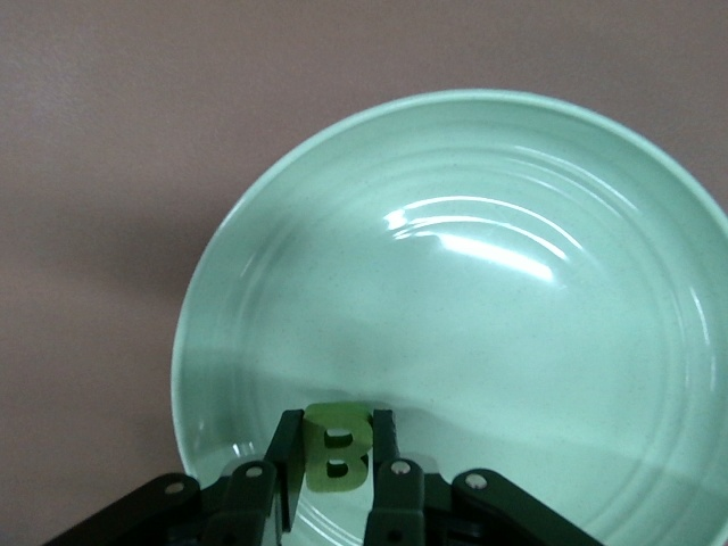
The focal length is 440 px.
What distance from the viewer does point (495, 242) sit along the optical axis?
160 millimetres

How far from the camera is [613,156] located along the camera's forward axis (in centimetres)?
14.3

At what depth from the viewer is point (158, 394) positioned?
173mm

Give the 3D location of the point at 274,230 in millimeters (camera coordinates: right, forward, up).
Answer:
(-33, 158, 16)

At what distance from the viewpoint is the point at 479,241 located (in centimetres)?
16.1

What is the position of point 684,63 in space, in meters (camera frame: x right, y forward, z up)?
(0.114, 0.157, 0.076)

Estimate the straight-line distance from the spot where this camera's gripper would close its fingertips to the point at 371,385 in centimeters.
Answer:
2.2

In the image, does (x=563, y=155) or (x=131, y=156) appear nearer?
(x=563, y=155)

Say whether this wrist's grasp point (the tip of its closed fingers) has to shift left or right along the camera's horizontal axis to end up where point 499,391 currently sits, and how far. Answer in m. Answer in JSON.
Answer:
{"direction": "right", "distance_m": 0.061}

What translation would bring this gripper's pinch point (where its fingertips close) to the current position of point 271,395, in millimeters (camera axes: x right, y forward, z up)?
(-25, 3, 14)

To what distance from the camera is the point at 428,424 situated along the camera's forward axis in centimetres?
16.7

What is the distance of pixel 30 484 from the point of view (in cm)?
17.8

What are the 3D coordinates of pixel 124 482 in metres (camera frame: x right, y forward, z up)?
(-0.099, 0.177, -0.085)

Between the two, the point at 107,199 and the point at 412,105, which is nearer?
the point at 412,105

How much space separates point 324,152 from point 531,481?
145mm

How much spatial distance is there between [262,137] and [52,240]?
9.1 cm

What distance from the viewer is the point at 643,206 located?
14.6 centimetres

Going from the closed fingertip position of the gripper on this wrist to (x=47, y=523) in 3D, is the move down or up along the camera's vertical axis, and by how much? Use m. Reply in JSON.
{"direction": "down", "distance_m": 0.043}

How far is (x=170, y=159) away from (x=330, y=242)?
69 millimetres

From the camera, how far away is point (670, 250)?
0.15 metres

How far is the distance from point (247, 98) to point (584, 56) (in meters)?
0.12

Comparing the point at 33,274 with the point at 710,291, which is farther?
the point at 33,274

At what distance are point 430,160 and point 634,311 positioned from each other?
0.301 ft

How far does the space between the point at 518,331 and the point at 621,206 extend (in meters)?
0.06

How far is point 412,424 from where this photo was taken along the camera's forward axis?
0.17m
